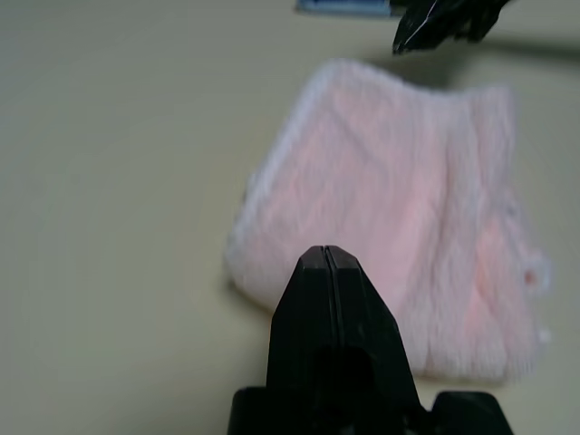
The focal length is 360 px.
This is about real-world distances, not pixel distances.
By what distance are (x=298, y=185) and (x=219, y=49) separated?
0.867ft

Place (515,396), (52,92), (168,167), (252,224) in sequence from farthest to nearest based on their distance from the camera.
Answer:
(52,92) → (168,167) → (252,224) → (515,396)

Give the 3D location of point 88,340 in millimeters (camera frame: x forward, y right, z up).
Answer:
(167, -96, -56)

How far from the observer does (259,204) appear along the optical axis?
0.191m

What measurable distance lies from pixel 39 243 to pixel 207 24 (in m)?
0.354

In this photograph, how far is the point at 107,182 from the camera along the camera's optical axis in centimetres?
24.5

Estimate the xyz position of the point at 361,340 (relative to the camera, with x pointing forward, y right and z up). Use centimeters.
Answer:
(9.3, 1.8, -3.1)

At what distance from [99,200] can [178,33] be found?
0.290m

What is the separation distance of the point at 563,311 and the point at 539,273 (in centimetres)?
2.1

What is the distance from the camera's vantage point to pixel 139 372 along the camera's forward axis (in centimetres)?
15.5

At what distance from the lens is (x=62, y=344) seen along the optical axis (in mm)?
166

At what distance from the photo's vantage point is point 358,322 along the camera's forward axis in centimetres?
9.8

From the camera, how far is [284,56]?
36.1 centimetres

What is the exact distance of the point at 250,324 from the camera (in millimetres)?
166

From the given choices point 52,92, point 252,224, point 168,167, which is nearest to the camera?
point 252,224

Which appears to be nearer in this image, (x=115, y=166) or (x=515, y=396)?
(x=515, y=396)

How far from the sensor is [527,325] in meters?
0.156

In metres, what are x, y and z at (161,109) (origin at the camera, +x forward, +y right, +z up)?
(0.307, -0.112, 0.098)

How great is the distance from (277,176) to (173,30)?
348 millimetres

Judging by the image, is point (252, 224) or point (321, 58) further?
point (321, 58)

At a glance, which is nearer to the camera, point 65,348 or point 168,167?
point 65,348

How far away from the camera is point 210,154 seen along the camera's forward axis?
0.257m
